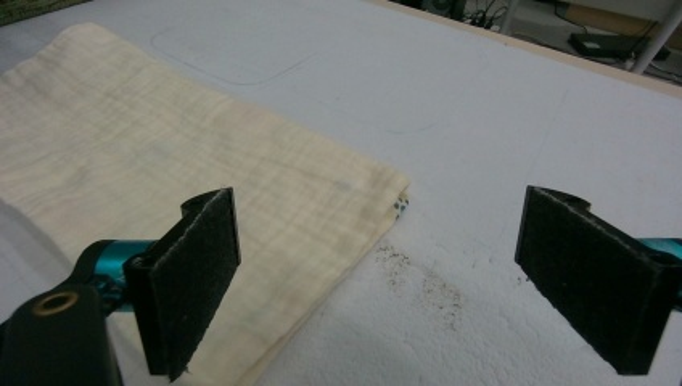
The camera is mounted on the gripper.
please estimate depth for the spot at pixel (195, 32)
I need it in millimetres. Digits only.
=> 340
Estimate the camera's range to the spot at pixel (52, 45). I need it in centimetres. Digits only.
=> 26.7
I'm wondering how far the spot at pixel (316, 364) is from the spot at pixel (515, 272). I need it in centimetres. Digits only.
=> 10.8
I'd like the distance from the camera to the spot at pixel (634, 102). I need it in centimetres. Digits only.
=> 28.8
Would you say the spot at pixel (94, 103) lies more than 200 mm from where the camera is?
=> yes
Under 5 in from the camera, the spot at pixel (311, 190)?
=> no
